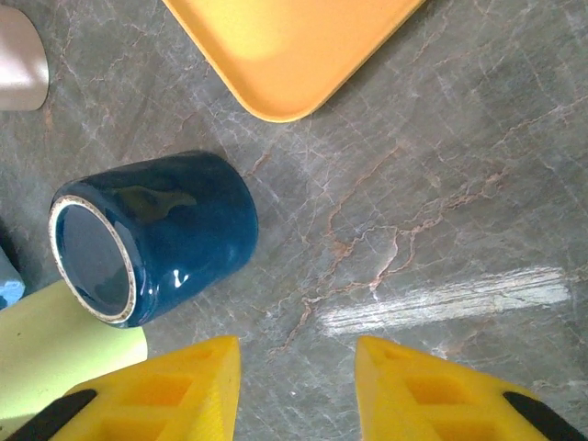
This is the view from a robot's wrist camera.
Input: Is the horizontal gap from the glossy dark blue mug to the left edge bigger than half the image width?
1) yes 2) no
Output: 2
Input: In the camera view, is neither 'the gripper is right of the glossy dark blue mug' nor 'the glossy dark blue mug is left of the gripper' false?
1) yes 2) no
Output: 1
